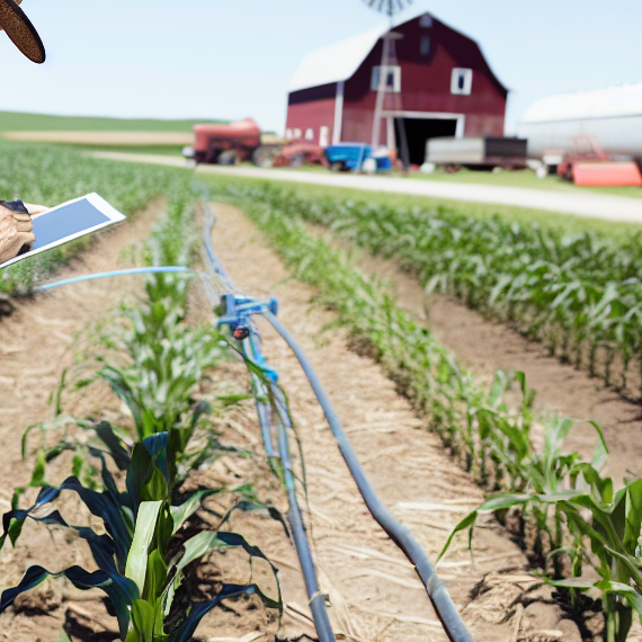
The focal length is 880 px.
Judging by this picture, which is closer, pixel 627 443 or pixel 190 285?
pixel 627 443

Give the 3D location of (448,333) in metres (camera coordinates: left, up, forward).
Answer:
(-0.91, -0.09, 6.47)

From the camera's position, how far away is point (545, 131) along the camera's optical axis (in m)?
26.9

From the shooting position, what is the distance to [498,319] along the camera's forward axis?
675cm

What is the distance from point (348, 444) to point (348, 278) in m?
2.92

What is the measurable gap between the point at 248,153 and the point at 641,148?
20532 mm

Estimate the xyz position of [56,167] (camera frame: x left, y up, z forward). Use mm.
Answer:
(7025, 4095, 22777)

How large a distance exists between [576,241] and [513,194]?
11096 mm

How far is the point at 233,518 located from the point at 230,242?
8.07 meters

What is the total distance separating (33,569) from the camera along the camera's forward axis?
2.12m

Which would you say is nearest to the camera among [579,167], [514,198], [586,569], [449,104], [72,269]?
[586,569]

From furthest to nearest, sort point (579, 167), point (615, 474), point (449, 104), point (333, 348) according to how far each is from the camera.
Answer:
point (449, 104)
point (579, 167)
point (333, 348)
point (615, 474)

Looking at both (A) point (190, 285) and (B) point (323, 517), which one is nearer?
(B) point (323, 517)

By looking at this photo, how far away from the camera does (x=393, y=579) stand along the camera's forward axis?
3.05m

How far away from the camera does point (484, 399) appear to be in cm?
387

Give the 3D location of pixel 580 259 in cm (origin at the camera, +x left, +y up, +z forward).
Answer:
(-190, 46, 668)

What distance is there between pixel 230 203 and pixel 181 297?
1238cm

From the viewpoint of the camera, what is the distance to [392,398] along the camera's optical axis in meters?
5.03

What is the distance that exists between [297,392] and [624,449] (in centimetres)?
178

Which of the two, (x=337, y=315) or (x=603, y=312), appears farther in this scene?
(x=337, y=315)

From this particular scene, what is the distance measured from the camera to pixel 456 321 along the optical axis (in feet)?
22.3

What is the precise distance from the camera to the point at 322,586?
2939 millimetres

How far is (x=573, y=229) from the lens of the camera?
10.0 metres
